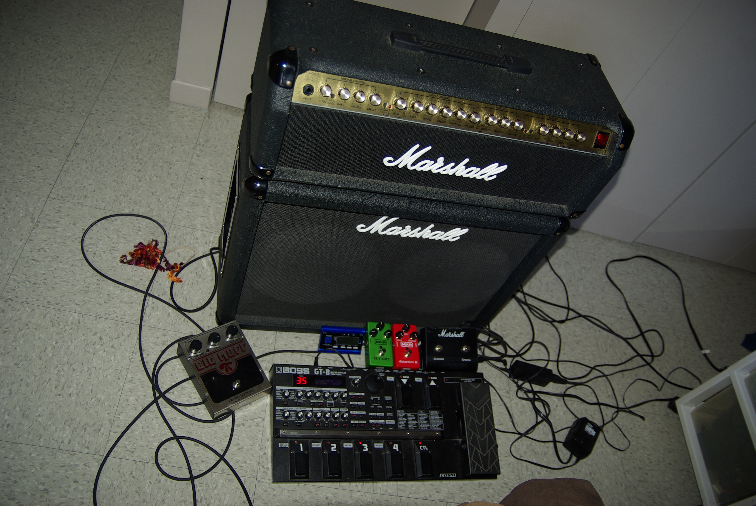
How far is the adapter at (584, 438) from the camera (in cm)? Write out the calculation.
Edge pixels: (595, 423), (577, 459)
Real size: about 10.0 cm
Size in the image = sqrt((595 - 577)^2 + (459 - 423)^2) = 40 px
Focal length: about 630 px
Distance = focal length * real size / size in the image = 630 * 10.0 / 40 = 157.5 cm
